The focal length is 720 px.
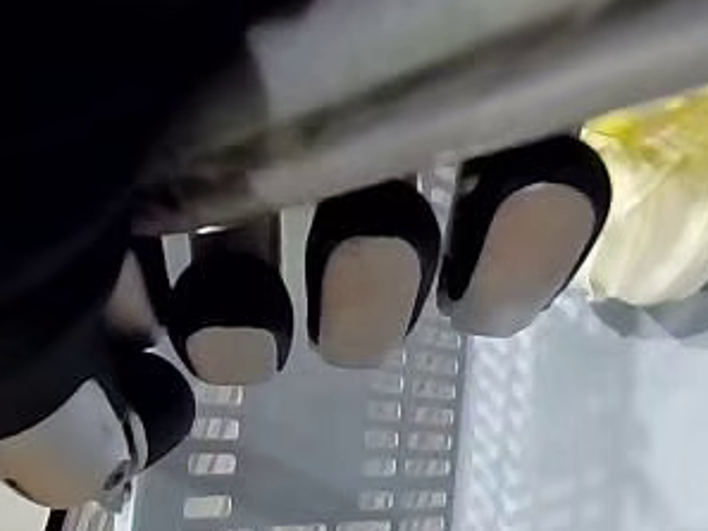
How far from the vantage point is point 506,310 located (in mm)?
115

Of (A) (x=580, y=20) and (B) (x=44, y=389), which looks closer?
(A) (x=580, y=20)

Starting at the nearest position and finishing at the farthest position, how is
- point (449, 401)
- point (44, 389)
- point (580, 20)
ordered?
point (580, 20) → point (44, 389) → point (449, 401)

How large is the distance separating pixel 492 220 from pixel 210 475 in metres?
0.19

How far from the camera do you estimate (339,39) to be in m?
0.06

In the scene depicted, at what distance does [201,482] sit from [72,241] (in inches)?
7.98

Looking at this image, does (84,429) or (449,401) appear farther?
(449,401)

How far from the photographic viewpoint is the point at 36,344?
0.07 m

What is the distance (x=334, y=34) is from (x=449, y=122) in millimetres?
12

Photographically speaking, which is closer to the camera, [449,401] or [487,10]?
[487,10]

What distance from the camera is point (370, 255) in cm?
9.6

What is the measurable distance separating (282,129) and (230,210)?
1.4 cm

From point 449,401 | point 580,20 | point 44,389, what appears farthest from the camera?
point 449,401

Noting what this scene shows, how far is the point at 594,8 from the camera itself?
53 mm

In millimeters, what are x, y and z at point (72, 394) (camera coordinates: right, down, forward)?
(-35, 16, 85)

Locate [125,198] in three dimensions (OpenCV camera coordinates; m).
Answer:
(-0.023, -0.007, 0.070)

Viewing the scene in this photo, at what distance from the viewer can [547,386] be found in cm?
32.7

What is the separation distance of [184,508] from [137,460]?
0.15 m

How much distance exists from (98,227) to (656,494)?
279 mm

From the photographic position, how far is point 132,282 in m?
0.09

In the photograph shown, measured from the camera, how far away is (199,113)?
65 millimetres

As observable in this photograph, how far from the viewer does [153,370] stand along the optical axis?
10.9cm

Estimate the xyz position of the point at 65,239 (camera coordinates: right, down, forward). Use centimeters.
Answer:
(-2.7, -0.3, 6.4)
